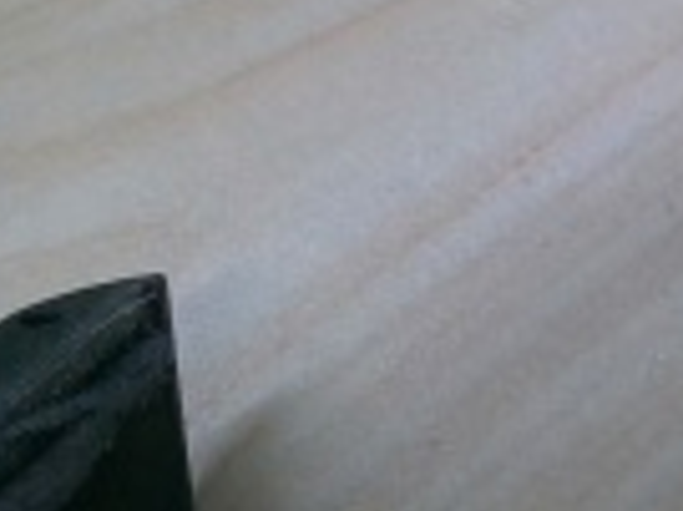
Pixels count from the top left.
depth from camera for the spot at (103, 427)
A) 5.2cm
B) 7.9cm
B
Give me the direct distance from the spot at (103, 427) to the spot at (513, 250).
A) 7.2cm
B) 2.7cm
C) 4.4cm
C
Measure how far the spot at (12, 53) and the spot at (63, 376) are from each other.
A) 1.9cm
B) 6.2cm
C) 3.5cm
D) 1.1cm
B
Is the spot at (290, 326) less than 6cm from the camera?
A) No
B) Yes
A
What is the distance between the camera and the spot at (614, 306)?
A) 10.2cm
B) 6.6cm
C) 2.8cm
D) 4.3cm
A
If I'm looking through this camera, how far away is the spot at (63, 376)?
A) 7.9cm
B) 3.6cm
A
